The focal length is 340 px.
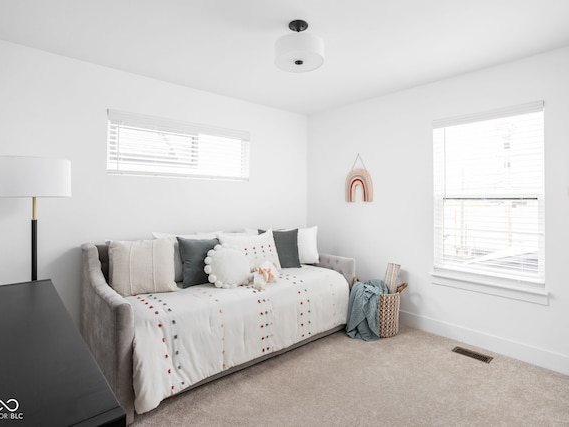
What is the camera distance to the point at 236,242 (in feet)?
10.6

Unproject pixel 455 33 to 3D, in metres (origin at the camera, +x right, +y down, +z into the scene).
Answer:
(1.21, -1.27, 2.38)

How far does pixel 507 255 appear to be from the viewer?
292cm

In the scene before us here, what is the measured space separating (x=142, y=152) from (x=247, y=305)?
180 cm

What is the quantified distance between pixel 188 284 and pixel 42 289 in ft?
3.72

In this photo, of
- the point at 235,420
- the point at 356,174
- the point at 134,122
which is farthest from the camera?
the point at 356,174

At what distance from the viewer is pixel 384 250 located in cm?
379

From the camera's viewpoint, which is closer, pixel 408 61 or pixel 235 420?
pixel 235 420

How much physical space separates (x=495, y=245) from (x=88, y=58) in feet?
12.6

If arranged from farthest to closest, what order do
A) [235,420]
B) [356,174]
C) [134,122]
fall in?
1. [356,174]
2. [134,122]
3. [235,420]

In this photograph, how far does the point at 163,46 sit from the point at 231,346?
232cm

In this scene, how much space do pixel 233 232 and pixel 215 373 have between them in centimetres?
171

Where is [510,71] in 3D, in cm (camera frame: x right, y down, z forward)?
(191, -120, 284)

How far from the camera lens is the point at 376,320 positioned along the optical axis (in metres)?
3.24

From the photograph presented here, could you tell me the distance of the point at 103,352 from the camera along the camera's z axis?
2.21m

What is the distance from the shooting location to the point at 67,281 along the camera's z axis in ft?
9.56

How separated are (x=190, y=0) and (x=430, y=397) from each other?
116 inches

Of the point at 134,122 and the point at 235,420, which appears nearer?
the point at 235,420

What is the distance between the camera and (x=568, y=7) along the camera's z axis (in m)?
2.03

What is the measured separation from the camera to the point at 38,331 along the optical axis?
4.00 feet

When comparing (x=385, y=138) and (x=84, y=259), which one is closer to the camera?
(x=84, y=259)

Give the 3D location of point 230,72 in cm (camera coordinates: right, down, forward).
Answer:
(-49, -129, 317)

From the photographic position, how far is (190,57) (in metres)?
2.85
